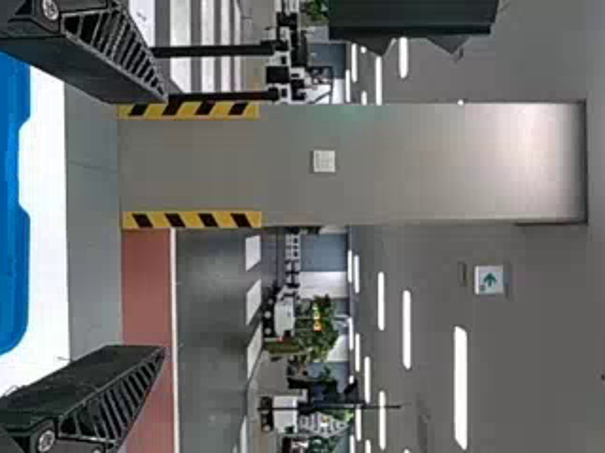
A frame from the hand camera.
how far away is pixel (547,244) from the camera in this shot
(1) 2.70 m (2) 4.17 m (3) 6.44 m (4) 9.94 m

(1)

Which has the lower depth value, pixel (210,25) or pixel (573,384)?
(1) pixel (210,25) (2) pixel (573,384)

(2)

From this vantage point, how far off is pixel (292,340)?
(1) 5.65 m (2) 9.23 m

(2)

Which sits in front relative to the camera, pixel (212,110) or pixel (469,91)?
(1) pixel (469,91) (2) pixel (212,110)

(2)

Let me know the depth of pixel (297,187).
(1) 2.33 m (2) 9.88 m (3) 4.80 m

(1)

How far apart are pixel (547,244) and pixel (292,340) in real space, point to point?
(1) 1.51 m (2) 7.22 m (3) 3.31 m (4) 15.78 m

(2)

